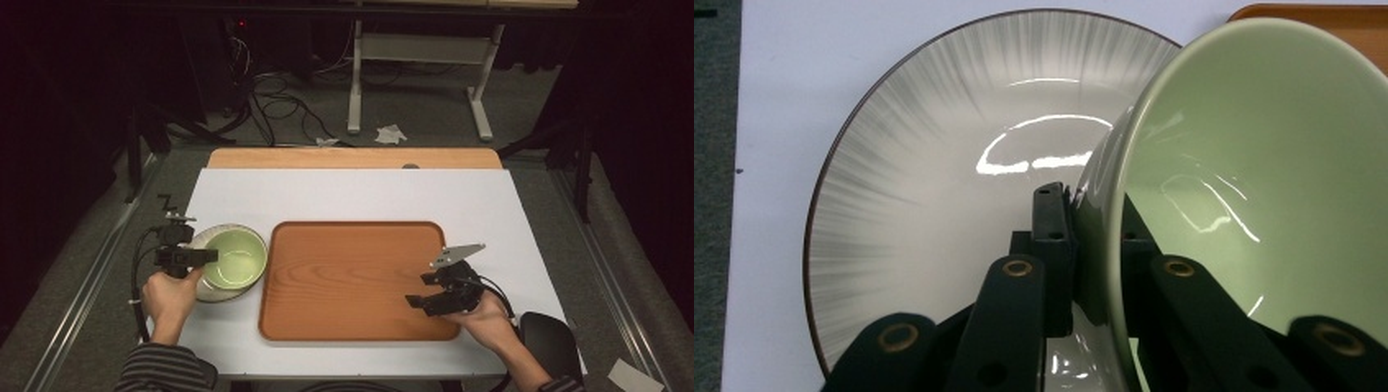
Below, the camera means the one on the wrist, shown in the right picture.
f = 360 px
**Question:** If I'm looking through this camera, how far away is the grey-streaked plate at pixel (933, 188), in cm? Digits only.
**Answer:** 13.8

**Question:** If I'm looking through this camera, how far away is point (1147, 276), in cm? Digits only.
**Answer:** 7.0

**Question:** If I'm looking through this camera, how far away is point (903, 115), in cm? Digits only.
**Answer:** 13.0

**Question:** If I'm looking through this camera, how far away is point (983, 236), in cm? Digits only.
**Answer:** 14.1

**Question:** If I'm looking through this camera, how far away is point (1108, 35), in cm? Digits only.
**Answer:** 14.9

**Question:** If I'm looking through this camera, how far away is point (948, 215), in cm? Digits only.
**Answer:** 13.9

